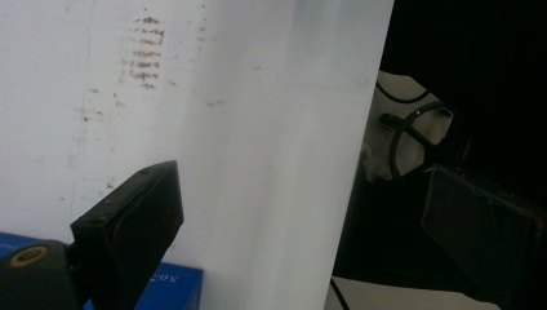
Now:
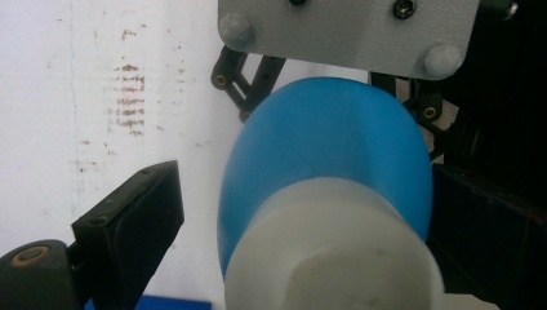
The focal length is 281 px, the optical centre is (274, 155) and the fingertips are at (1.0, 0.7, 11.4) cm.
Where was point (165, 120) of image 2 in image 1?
[180, 76]
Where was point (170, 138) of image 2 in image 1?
[183, 95]
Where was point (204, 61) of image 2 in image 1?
[225, 22]
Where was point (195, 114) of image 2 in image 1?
[211, 73]
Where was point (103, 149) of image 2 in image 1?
[112, 99]
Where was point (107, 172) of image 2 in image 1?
[113, 123]
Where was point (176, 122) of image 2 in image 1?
[190, 79]
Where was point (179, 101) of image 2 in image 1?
[197, 58]
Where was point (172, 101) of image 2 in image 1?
[189, 58]
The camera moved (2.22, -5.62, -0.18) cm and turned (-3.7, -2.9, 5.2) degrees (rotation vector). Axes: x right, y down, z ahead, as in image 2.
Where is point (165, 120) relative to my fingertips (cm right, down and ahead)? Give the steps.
In image 1: (180, 76)
Lens distortion: small
Without the rotation = (180, 76) rotated by (3.7, 2.9, -5.2) degrees = (186, 66)
Disparity in y = 66 − 120 = -54 px
Pixels from centre = 66 − 155 = -89 px
Depth = (focal length × move down − pixels from centre × move ahead) / disparity = (281 × (-5.62) − (-89) × (-0.18)) / (-54) = (-1579.22 − 16.02) / (-54) = -1595.24 / (-54) = 29.5 cm
Right of the camera = (x − centre x) × depth / focal length = (165 − 274) × 29.5 / 281 = -11.4 cm
Down from the camera = (y − centre y) × depth / focal length = (120 − 155) × 29.5 / 281 = -3.7 cm
Offset = (right, down, depth) − fingertips = (-11.4, -3.7, 29.5) − (1.0, 0.7, 11.4) = (-12.4, -4.4, 18.1) cm
Between the fingers? no
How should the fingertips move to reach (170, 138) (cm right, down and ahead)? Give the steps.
In image 1: (183, 95)
Lens distortion: small
Without the rotation = (183, 95) rotated by (3.7, 2.9, -5.2) degrees = (191, 85)
Disparity in y = 85 − 138 = -53 px
Pixels from centre = 85 − 155 = -70 px
Depth = (focal length × move down − pixels from centre × move ahead) / disparity = (281 × (-5.62) − (-70) × (-0.18)) / (-53) = (-1579.22 − 12.6) / (-53) = -1591.82 / (-53) = 30.0 cm
Right of the camera = (x − centre x) × depth / focal length = (170 − 274) × 30.0 / 281 = -11.1 cm
Down from the camera = (y − centre y) × depth / focal length = (138 − 155) × 30.0 / 281 = -1.8 cm
Offset = (right, down, depth) − fingertips = (-11.1, -1.8, 30.0) − (1.0, 0.7, 11.4) = (-12.1, -2.5, 18.6) cm
Between the fingers? no
